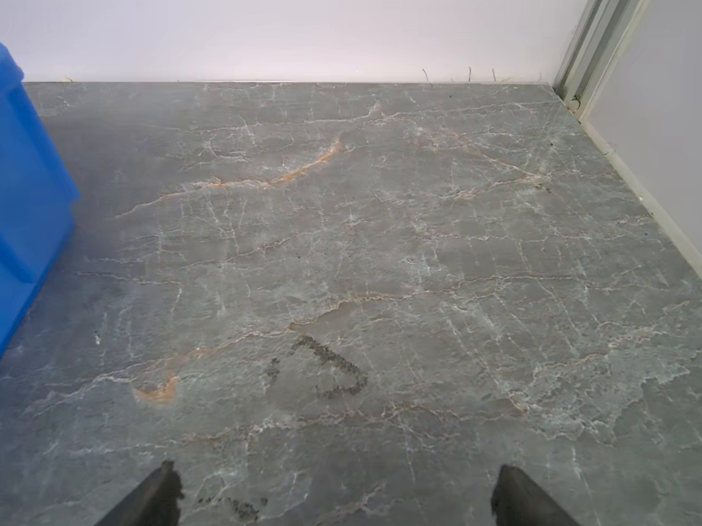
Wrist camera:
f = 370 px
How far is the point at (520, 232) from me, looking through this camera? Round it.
25 cm
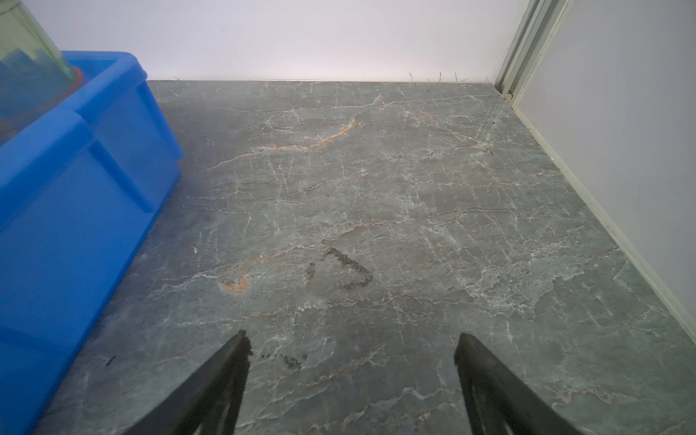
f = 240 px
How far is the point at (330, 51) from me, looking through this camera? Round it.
38 cm
